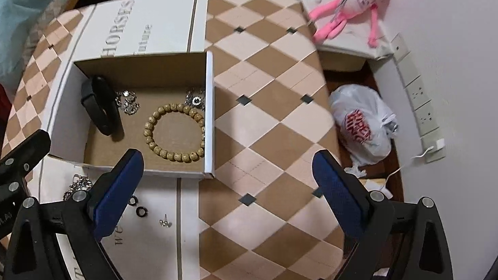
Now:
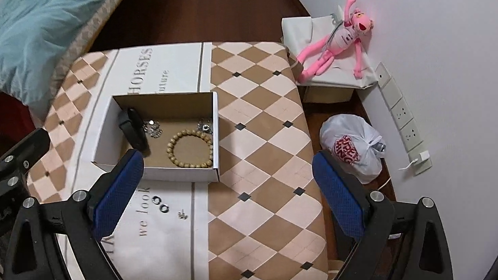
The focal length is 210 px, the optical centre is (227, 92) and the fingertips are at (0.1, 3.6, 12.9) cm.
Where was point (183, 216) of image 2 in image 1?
[166, 223]
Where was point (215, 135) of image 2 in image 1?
[208, 111]
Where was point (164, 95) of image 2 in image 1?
[144, 57]
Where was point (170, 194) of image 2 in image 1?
[148, 193]
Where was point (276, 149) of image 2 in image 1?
[292, 134]
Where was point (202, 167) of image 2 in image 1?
[191, 157]
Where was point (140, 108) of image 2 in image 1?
[111, 76]
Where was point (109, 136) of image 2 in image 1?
[71, 115]
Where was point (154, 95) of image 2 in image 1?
[131, 57]
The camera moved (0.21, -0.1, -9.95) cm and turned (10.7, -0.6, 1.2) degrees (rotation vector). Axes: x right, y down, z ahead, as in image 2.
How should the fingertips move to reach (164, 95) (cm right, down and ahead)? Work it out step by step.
Same point in image 1: (144, 57)
Lens distortion: too large to triangulate
Depth by eye ≈ 31.6 cm
Right of the camera ≈ -9.6 cm
Down from the camera ≈ 0.6 cm
Offset = (right, down, depth) − fingertips = (-9.6, 0.6, 31.6) − (0.1, 3.6, 12.9) = (-9.7, -3.0, 18.7) cm
If I closed now, would that point be between the fingertips? no
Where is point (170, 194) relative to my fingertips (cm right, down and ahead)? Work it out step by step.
Same point in image 1: (148, 193)
Lens distortion: significant, but it mostly cancels in the depth
Corrected for the turn = (148, 193) rotated by (-10.7, 0.6, -1.2) degrees = (144, 248)
Disparity in y = 248 − 194 = 54 px
Pixels from centre = 248 − 92 = 156 px
Depth = (focal length × move down − pixels from centre × move ahead) ÷ disparity = (210 × (-0.1) − 156 × (-9.95)) ÷ 54 = (-21 − (-1552.2)) ÷ 54 = 1531.2 ÷ 54 = 28.4 cm
Right of the camera ≈ -8.6 cm
Down from the camera ≈ 15.6 cm
Offset = (right, down, depth) − fingertips = (-8.6, 15.6, 28.4) − (0.1, 3.6, 12.9) = (-8.7, 12.0, 15.5) cm
If I closed now, would that point be between the fingertips? no
